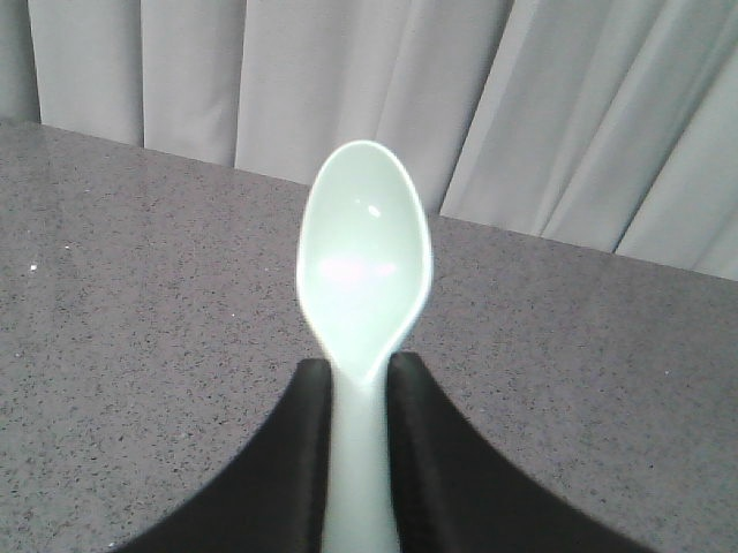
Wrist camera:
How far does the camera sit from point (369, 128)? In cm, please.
68.5 centimetres
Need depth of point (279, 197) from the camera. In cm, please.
69.6 centimetres
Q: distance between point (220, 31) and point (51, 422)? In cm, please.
43.9 centimetres
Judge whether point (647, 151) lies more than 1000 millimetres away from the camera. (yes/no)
no
